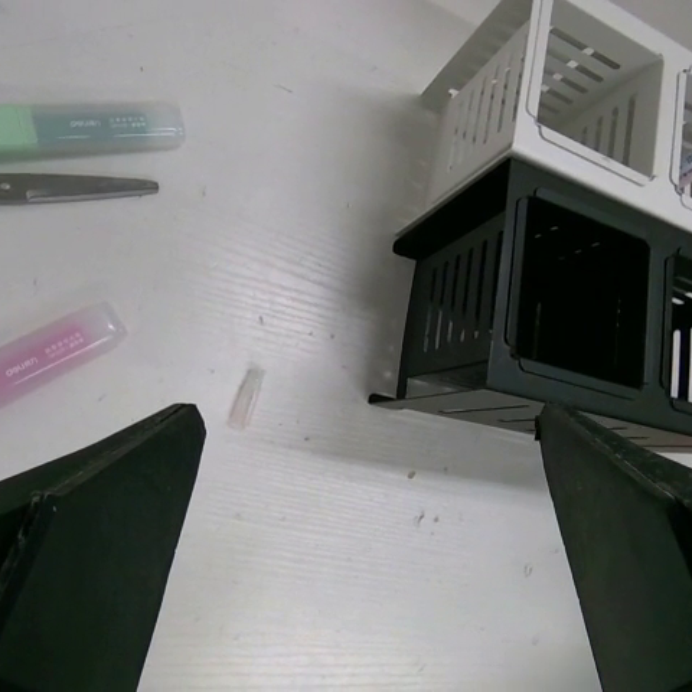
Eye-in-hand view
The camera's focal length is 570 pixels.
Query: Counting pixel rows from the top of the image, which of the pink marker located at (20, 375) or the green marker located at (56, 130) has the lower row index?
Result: The green marker.
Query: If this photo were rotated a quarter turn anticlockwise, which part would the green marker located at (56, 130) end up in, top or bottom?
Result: Bottom.
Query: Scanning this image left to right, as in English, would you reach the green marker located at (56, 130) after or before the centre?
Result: Before.
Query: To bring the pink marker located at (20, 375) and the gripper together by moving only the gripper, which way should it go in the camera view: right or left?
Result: Left.
